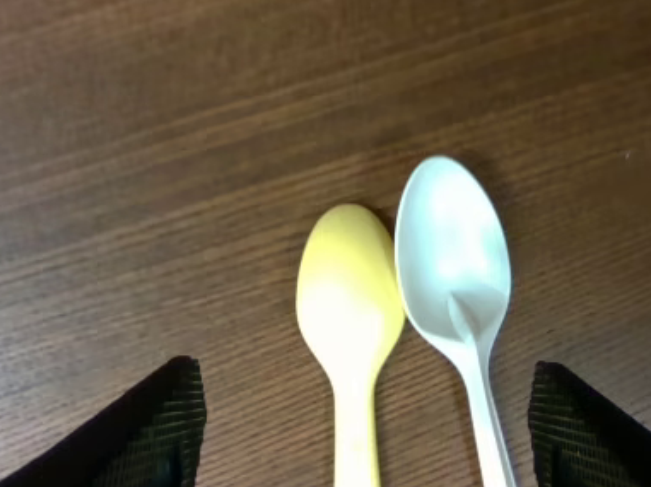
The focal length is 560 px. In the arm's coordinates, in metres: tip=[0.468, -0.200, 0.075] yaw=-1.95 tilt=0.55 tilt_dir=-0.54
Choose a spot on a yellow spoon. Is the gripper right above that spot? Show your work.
Yellow spoon: pixel (349, 310)
Where the gripper would land: (341, 325)
Offset right in the image ≈ 0.003 m
Offset up in the image ≈ 0.004 m
Image right, in the arm's axes = (cos(yaw), sin(yaw)) = (cos(-1.95), sin(-1.95)) = (-0.370, -0.929)
Image up, in the arm's axes = (-sin(yaw), cos(yaw)) = (0.929, -0.370)
Move = offset right * image right + offset up * image up = 0.003 * (-0.370, -0.929) + 0.004 * (0.929, -0.370) = (0.003, -0.004) m
Goal = tip + move = (0.468, -0.200) + (0.003, -0.004) = (0.471, -0.204) m
Distance to move = sqrt(0.003^2 + (-0.004)^2) = 0.005 m
Lined up (within 0.02 m)? 0.005 < 0.02, so yes
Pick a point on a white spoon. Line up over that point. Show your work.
White spoon: pixel (451, 245)
Where the gripper would land: (341, 325)
Offset right in the image ≈ 0.035 m
Offset up in the image ≈ 0.025 m
Image right, in the arm's axes = (cos(yaw), sin(yaw)) = (cos(-1.95), sin(-1.95)) = (-0.370, -0.929)
Image up, in the arm's axes = (-sin(yaw), cos(yaw)) = (0.929, -0.370)
Move = offset right * image right + offset up * image up = 0.035 * (-0.370, -0.929) + 0.025 * (0.929, -0.370) = (0.010, -0.042) m
Goal = tip + move = (0.468, -0.200) + (0.010, -0.042) = (0.478, -0.242) m
Distance to move = sqrt(0.010^2 + (-0.042)^2) = 0.043 m
Lined up before the move (within 0.02 m)? 0.043 >= 0.02, so no
